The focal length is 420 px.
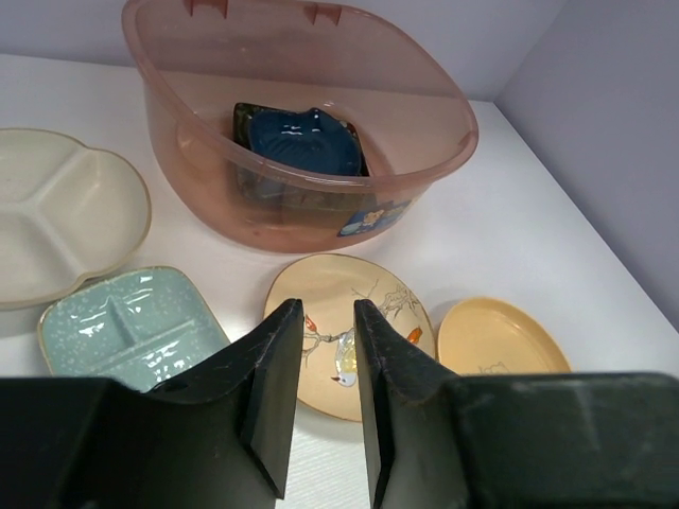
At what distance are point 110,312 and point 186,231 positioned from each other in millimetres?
131

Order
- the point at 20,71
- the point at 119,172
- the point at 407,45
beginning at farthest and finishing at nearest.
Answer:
the point at 407,45
the point at 20,71
the point at 119,172

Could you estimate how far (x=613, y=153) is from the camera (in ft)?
2.541

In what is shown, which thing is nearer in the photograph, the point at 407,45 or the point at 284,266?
the point at 284,266

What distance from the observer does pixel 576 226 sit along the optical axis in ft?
2.572

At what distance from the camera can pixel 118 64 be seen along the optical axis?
591 mm

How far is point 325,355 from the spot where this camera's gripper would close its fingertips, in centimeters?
30.2

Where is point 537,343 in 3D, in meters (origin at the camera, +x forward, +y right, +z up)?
(0.546, 0.258, -0.109)

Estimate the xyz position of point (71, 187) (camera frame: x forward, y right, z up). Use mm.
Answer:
(420, -277, 75)

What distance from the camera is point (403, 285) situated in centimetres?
51.4

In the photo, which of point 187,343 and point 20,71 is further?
point 20,71

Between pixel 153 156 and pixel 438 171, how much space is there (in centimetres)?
34.8

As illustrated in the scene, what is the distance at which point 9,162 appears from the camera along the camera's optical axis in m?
0.402

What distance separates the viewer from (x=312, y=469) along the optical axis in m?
0.376

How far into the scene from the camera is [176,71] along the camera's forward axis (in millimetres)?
521

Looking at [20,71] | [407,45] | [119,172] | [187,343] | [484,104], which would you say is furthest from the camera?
[484,104]

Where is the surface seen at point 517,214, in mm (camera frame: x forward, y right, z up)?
(736, 311, 81)

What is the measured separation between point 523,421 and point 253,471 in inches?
2.32

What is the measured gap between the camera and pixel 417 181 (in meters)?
0.433

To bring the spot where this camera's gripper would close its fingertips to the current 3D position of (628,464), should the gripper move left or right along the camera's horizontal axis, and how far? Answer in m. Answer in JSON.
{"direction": "right", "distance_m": 0.026}

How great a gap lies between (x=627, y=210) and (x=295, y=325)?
848mm

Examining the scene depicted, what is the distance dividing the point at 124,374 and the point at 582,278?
689 mm

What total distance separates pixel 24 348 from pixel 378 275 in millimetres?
358

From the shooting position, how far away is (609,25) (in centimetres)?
75.3

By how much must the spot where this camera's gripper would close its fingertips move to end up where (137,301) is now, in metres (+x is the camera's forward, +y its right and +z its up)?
(0.237, -0.186, -0.022)

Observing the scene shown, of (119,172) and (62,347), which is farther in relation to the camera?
(119,172)

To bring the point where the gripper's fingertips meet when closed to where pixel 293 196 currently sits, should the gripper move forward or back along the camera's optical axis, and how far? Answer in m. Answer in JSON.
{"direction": "forward", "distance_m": 0.249}
